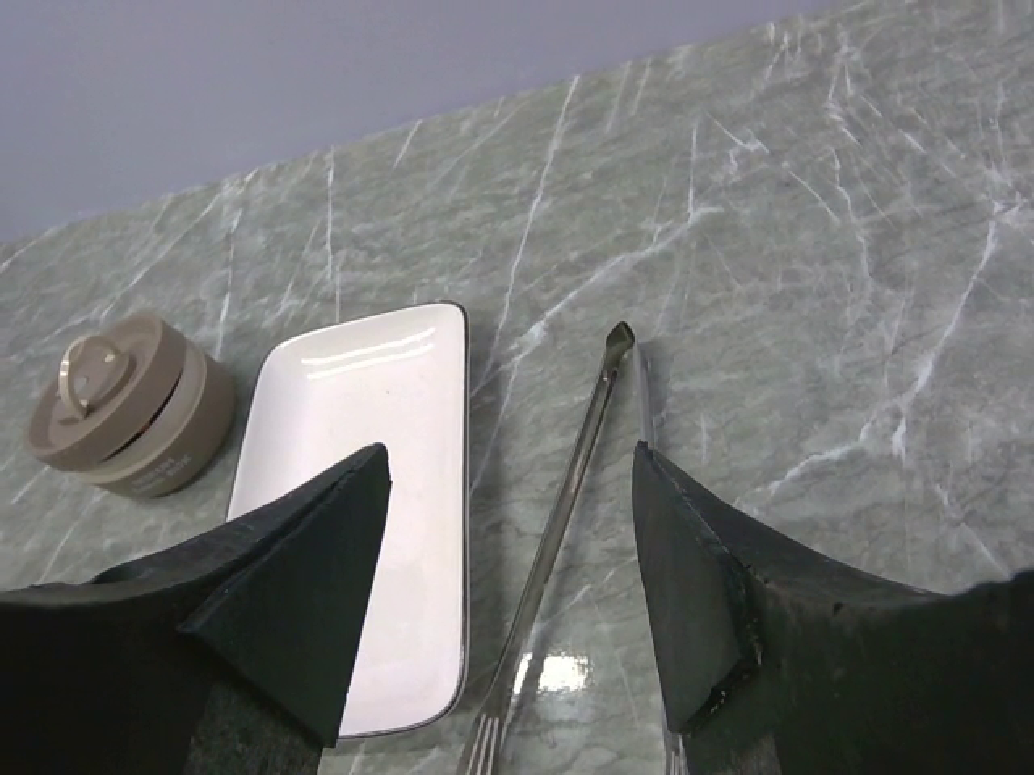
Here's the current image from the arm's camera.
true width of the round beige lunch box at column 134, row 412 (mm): 122
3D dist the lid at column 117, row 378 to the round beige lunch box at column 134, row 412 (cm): 3
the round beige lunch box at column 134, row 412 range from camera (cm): 40
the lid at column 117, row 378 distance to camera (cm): 41
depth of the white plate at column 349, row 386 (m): 0.43
